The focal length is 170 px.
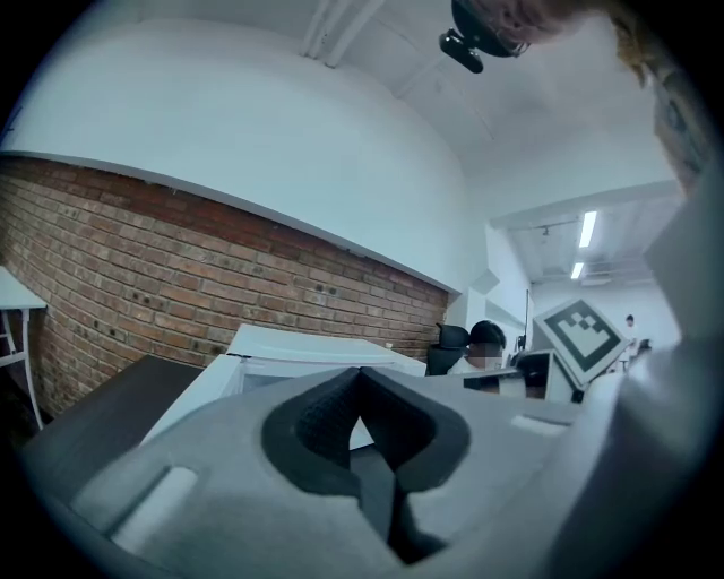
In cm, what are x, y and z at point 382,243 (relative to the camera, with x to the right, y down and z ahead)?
(10.8, -22.5, 84.9)

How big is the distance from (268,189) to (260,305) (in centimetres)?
47.4

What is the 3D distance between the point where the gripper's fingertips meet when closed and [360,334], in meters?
0.826

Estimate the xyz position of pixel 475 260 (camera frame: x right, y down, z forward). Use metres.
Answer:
(0.932, -0.222, 1.238)

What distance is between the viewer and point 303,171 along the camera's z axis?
25.16 inches

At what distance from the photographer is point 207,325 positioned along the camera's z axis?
0.534 meters

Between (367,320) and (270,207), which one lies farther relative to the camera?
(367,320)

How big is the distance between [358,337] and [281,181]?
2.711ft

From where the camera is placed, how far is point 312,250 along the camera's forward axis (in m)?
0.790

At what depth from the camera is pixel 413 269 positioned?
0.975 m

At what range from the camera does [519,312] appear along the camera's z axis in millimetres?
2677

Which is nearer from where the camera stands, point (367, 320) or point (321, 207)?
point (321, 207)

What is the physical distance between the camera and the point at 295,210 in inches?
24.52

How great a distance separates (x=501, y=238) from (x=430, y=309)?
2074 mm

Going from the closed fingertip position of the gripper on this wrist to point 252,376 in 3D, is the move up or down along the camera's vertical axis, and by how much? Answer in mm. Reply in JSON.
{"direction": "down", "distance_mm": 89}

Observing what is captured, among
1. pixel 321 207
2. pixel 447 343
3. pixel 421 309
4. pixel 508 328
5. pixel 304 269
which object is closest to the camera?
pixel 321 207

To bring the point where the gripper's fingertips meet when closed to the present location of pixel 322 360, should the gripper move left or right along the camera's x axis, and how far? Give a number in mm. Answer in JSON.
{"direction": "left", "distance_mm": 81}

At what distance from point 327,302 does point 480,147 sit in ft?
7.679

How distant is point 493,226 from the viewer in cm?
134.0

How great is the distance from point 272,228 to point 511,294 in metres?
3.266

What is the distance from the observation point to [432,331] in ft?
4.133

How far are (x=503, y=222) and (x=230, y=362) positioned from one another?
1.982 metres

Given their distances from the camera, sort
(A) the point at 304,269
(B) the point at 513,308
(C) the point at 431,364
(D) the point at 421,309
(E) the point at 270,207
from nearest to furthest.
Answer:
(E) the point at 270,207
(A) the point at 304,269
(C) the point at 431,364
(D) the point at 421,309
(B) the point at 513,308

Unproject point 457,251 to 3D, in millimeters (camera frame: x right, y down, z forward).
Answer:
(785, -297, 1275)

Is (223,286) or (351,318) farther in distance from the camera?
(351,318)

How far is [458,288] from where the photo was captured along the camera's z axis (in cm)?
125.0

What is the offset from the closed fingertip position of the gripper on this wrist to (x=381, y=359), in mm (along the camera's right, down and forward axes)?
(40, 117, 279)
